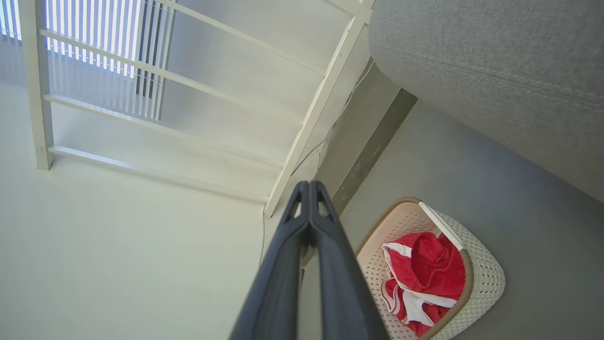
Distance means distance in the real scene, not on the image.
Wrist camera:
Between pixel 457,215 and pixel 552,320, the distance is 22.0 cm.
When pixel 447,205 and pixel 552,320 are compared by camera distance, the farther is pixel 447,205.
In camera coordinates, pixel 488,323 has a depth of 37.7 cm.
